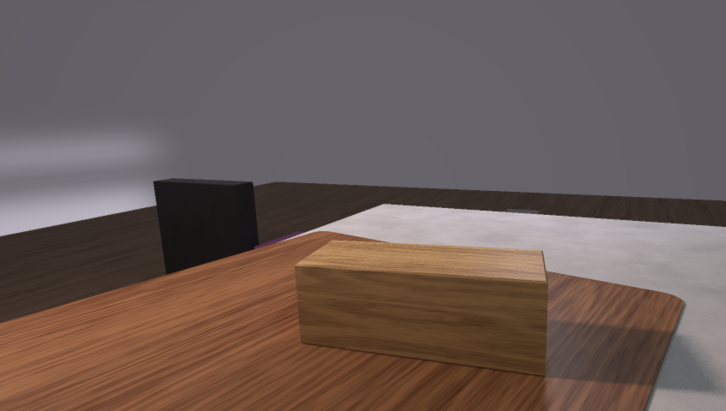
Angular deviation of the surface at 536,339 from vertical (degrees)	0°
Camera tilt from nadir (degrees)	79°
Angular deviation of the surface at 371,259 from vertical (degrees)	90°
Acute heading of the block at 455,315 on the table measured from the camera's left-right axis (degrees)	19°
